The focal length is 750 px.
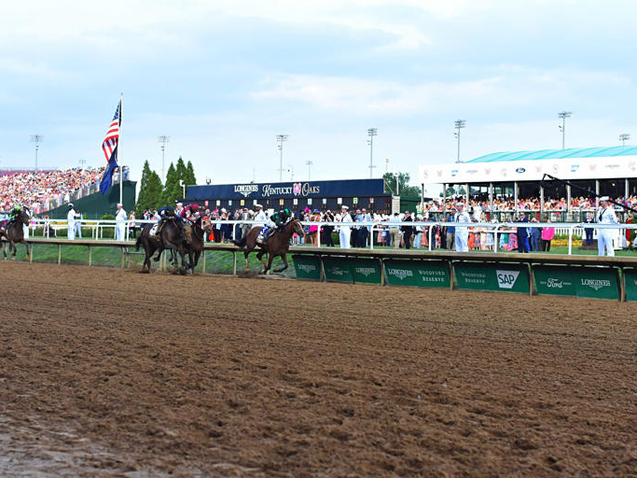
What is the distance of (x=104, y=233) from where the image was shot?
32757 millimetres

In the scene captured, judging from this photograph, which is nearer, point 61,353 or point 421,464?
point 421,464

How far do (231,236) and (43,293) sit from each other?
13.7 metres

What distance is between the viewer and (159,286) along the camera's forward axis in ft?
53.0

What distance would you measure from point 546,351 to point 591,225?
618cm

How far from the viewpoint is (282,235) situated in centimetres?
1806

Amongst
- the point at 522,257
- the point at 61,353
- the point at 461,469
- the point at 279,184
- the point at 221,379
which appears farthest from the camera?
the point at 279,184

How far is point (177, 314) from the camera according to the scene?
1118cm

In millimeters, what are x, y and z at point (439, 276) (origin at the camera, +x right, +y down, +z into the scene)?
(2594, 808, 15989)

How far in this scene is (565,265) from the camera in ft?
47.6

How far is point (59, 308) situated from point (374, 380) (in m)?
6.85

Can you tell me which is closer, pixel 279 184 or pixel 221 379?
pixel 221 379

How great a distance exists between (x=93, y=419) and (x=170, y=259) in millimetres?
16042

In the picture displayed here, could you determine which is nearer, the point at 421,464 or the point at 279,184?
the point at 421,464

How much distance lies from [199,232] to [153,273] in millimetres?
2222

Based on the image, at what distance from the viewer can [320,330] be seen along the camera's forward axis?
9547mm

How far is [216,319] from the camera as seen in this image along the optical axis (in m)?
10.6

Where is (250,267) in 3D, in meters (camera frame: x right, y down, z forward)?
(-1.88, 0.79, 20.74)

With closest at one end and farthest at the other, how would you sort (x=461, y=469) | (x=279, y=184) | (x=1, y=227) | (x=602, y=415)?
(x=461, y=469) < (x=602, y=415) < (x=1, y=227) < (x=279, y=184)

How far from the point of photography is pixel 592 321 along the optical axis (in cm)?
1076

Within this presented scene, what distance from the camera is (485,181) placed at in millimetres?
40749

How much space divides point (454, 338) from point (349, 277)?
8782 millimetres

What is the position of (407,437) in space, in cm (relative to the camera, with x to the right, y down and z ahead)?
(59, 132, 496)
